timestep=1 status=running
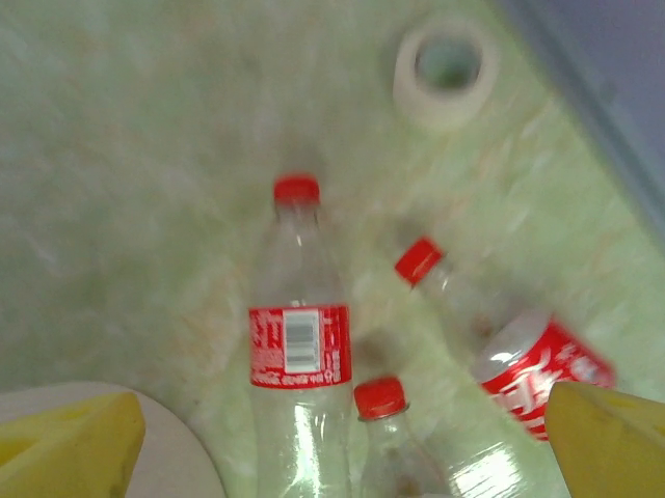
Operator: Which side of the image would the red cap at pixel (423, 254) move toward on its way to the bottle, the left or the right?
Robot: Left.
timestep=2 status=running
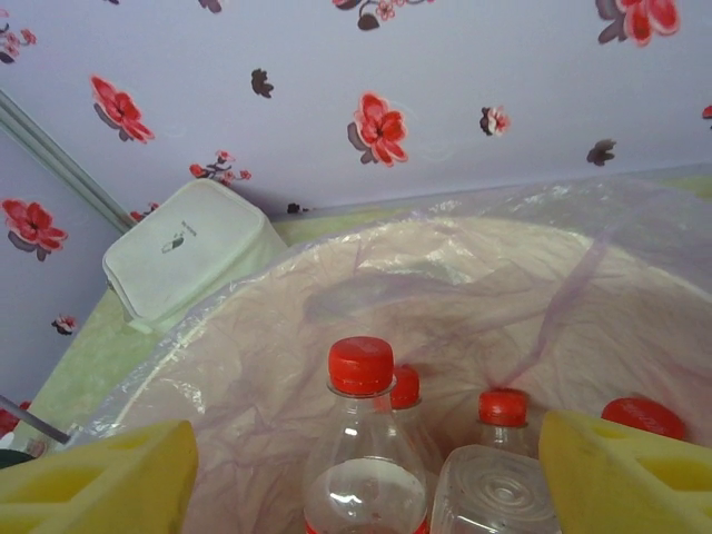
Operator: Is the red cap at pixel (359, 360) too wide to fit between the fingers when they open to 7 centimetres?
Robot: No.
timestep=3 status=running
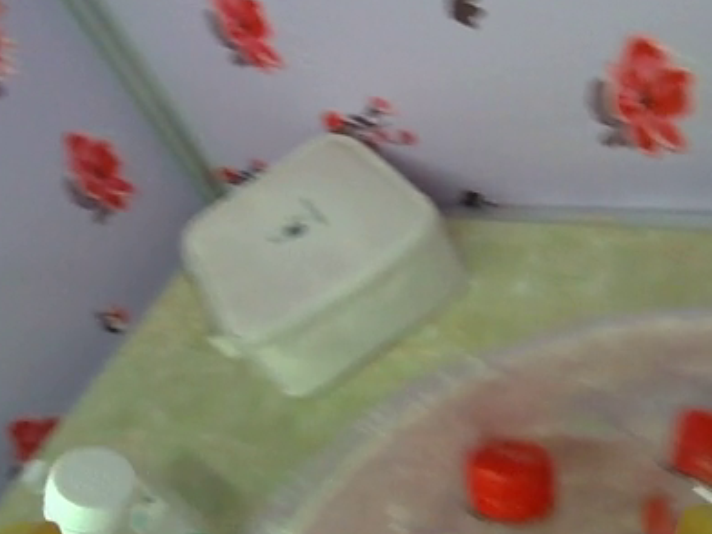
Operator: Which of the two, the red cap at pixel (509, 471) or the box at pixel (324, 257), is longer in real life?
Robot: The box.
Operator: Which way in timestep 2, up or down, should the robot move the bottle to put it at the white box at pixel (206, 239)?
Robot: Up.
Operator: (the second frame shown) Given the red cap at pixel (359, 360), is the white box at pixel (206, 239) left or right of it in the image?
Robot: Left.
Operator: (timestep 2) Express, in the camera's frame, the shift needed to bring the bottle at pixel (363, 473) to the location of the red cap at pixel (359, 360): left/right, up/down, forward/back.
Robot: 0.2 centimetres to the left, 5.4 centimetres up, 0.7 centimetres back.
